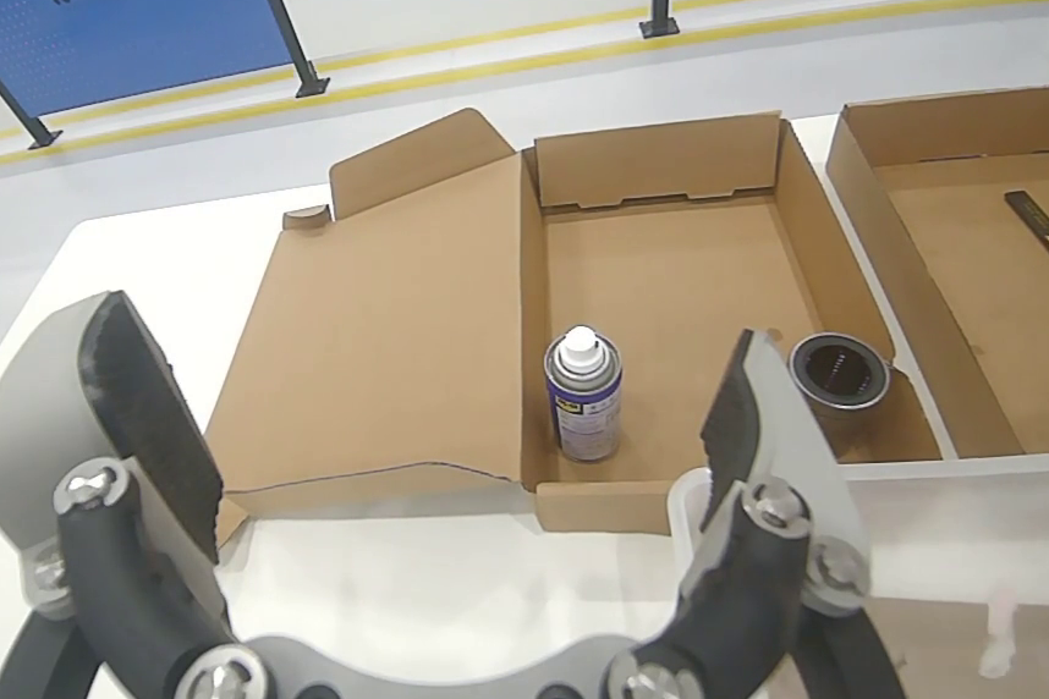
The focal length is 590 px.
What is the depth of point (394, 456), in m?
0.380
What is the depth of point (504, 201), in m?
0.483
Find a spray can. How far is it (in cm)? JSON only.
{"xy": [585, 395], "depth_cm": 32.4}
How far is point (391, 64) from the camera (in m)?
2.484
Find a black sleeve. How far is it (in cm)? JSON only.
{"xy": [838, 374], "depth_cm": 33.2}
